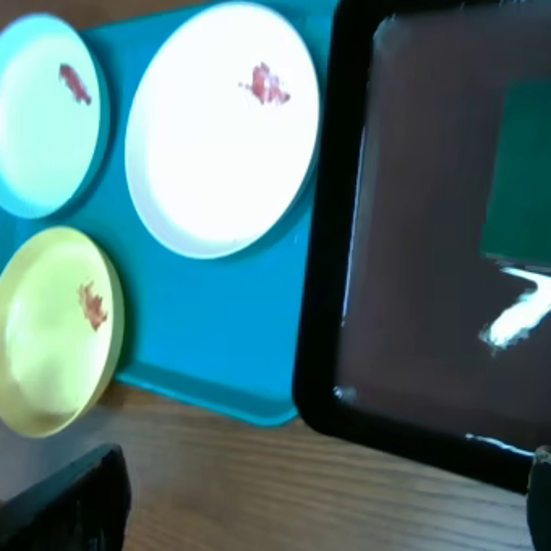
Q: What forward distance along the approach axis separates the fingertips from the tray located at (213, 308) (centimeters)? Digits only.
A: 28.6
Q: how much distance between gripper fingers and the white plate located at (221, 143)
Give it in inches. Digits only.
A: 13.6
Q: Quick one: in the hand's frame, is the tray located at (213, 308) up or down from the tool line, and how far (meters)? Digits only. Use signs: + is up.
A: -0.117
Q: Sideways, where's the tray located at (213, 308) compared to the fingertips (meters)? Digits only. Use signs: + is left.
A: 0.089
